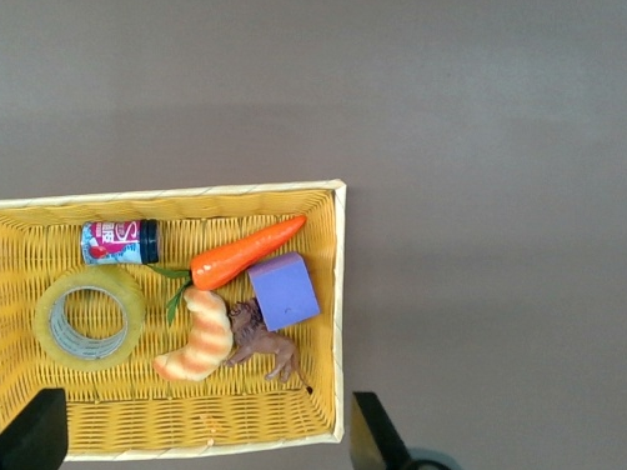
Question: Starting at the tape in the picture, which horizontal direction leads away from the croissant, right or left?
Answer: left

Question: To push the purple block at (282,284) toward the tape, which side of the purple block at (282,284) does my hand go on, right or left, from the camera's view?
Answer: right

Question: If this image were a map with north pointing up, which of the purple block at (282,284) or the croissant would lie further north?
Answer: the purple block

Question: If the gripper closed right now aiming at the croissant, on which side of the croissant, from the camera's view, would the gripper close, right or left?
Answer: right

